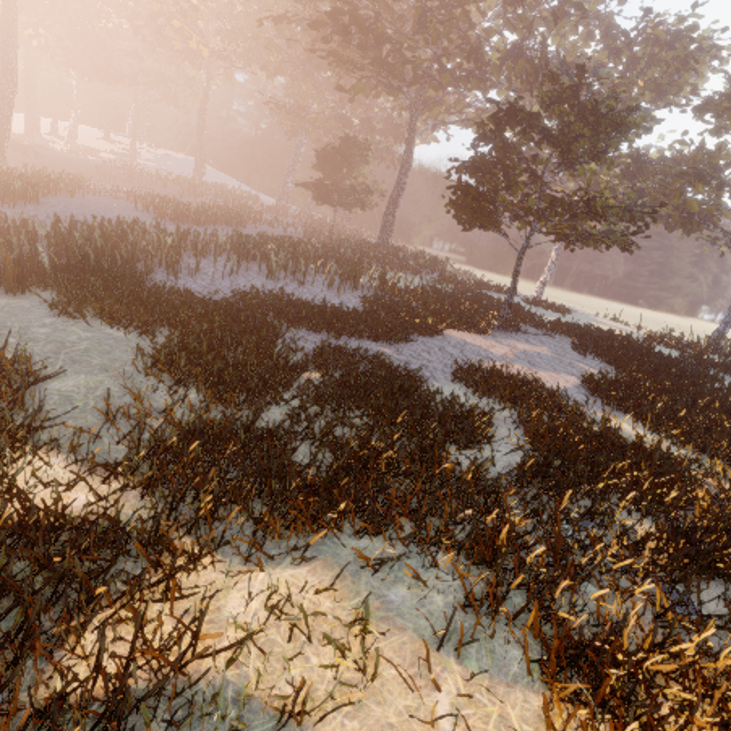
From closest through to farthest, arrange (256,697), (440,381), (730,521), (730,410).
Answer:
(256,697) < (730,521) < (440,381) < (730,410)

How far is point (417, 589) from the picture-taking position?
517 cm

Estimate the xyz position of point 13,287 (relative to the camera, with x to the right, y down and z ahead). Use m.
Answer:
(-8.32, -1.88, 12.33)

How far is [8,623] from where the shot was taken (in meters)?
3.99

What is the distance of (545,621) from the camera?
5103mm

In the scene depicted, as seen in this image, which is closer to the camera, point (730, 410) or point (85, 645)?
point (85, 645)

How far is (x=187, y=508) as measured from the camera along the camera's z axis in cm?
563

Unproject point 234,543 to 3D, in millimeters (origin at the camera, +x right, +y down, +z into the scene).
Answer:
(-1290, 1744, 5260)

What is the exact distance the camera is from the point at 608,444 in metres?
9.10

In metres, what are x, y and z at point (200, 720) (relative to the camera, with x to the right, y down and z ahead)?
(-1.09, 2.34, 3.60)

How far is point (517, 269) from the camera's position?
18.5m

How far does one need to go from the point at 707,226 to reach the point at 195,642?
128 ft

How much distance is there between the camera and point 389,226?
111ft

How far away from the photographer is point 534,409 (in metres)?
10.5

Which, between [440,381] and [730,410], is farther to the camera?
[730,410]

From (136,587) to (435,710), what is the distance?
8.50 ft

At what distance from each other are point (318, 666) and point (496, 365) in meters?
10.0

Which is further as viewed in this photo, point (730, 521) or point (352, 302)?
point (352, 302)

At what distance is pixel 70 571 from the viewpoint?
4.52 meters

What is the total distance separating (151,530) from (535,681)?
3533 mm

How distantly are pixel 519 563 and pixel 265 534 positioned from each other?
2803mm

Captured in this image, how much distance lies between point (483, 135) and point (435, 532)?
16117 mm

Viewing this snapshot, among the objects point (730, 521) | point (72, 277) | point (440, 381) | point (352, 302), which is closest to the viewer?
point (730, 521)
